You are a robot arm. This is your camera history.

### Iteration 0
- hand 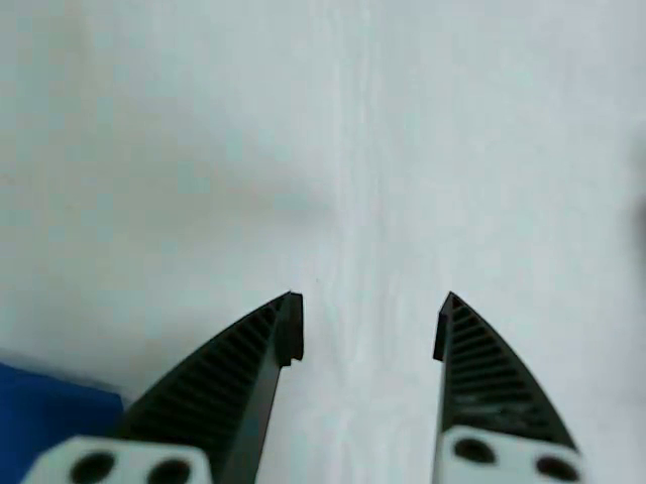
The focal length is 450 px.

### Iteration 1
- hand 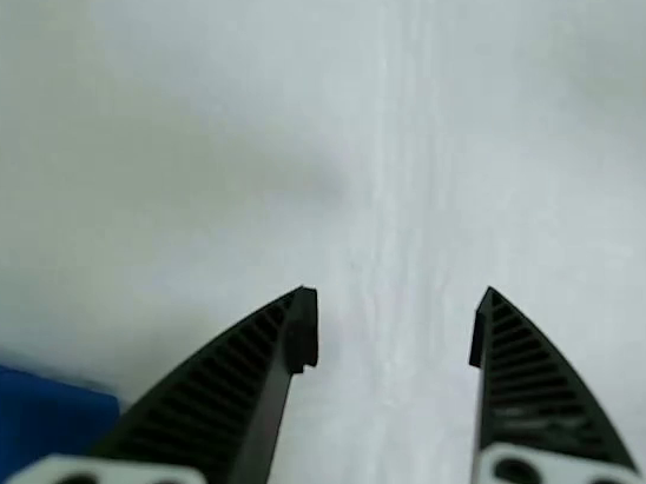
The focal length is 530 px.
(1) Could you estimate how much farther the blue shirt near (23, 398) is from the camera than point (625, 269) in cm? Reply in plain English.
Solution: Depth-wise, the blue shirt near (23, 398) exceeds point (625, 269) by 2.8 cm.
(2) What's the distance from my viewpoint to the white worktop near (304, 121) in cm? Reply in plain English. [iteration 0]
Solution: The depth of the white worktop near (304, 121) is 17.1 cm.
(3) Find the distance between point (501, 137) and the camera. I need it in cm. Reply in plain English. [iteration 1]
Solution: Seen from the camera, point (501, 137) lies at a depth of 16.5 cm.

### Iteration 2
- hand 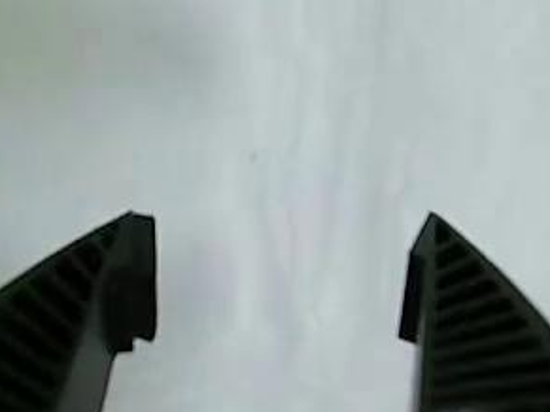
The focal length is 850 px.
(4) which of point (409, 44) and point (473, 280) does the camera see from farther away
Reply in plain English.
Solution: Of the pair point (409, 44) and point (473, 280), the one farther out is point (409, 44).
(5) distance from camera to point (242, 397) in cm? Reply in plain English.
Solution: The distance between the camera and point (242, 397) comes out to 19.3 cm.
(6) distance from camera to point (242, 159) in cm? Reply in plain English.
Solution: The camera sees point (242, 159) at a depth of 17.8 cm.
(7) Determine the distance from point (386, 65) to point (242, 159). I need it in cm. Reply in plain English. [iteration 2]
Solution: In the real scene, point (386, 65) and point (242, 159) are separated by 3.5 cm, point to point.
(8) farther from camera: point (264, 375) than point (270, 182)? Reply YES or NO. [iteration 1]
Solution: NO
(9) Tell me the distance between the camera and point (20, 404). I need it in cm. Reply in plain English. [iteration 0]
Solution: The distance from the camera to point (20, 404) is 18.8 cm.
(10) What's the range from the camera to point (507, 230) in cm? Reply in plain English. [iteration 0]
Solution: The camera sees point (507, 230) at a depth of 17.0 cm.
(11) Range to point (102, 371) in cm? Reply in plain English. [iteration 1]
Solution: Point (102, 371) has a depth from the camera of 20.0 cm.
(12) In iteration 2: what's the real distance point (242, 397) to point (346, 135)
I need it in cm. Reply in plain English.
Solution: Straight-line distance, point (242, 397) to point (346, 135): 6.3 cm.
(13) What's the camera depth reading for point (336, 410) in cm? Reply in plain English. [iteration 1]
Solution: The scene depth at point (336, 410) is 19.0 cm.
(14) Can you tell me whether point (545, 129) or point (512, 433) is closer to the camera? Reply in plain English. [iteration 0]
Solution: Weighing point (545, 129) against point (512, 433) for camera distance, the nearer is point (512, 433).
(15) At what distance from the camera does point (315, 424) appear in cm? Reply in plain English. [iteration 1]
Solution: The range from the camera to point (315, 424) is 19.2 cm.
